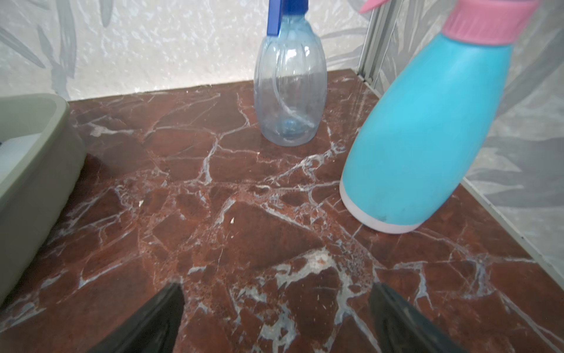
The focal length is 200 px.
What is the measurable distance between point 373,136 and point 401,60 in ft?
1.039

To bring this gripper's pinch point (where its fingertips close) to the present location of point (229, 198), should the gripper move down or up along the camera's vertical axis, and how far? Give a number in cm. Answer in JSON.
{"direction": "up", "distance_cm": 3.0}

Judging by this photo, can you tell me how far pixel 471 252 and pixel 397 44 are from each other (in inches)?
13.74

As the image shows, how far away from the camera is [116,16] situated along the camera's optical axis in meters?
0.317

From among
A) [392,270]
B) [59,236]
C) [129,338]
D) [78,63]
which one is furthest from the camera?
[78,63]

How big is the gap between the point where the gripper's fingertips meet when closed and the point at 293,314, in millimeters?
67

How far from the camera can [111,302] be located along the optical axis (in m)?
0.152

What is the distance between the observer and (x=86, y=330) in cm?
14.1

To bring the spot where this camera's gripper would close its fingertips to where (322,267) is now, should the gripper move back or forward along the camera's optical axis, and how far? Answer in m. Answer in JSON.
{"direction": "forward", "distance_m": 0.070}

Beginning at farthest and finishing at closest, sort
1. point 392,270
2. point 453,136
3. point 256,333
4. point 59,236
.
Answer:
point 59,236
point 392,270
point 256,333
point 453,136

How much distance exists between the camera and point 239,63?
1.305ft

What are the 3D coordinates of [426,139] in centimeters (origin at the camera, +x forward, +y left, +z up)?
(12.0, -9.2, 2.1)

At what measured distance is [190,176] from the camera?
0.231 metres

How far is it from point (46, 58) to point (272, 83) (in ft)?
1.374

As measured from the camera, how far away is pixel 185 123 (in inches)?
11.62

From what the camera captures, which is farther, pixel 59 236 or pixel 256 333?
pixel 59 236

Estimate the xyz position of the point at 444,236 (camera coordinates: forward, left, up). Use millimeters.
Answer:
(178, -151, -50)

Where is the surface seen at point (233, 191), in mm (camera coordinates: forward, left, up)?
(215, 47, -15)

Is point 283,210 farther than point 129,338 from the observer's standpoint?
Yes

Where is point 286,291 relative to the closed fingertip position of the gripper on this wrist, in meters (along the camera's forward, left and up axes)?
(0.059, -0.007, -0.032)

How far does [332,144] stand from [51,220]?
0.300 metres

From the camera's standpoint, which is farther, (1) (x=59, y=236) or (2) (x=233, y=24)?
(2) (x=233, y=24)

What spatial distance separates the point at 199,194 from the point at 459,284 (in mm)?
241

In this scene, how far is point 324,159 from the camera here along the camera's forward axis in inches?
9.52

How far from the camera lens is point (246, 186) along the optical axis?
0.219 m

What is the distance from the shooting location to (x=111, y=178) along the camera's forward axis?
23.0 centimetres

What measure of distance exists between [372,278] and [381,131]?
108mm
